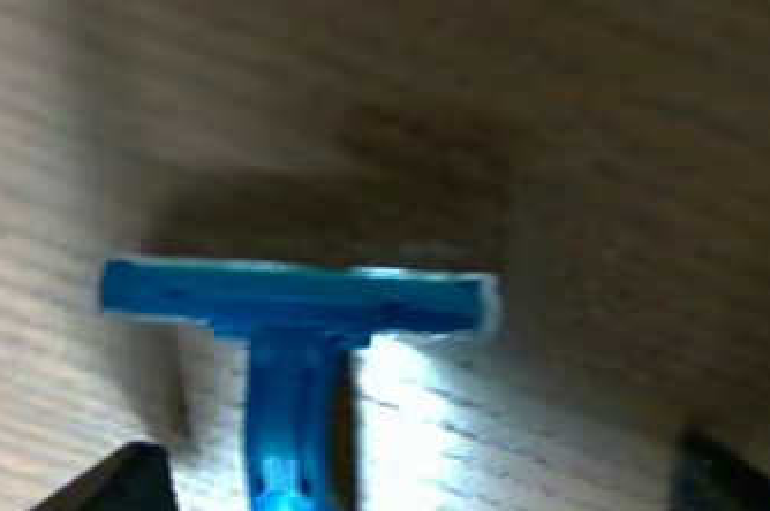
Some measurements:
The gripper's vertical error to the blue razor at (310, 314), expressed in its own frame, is 2.7 cm up.
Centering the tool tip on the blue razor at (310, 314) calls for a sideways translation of 0.9 cm left.
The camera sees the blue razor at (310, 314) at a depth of 8.0 cm.
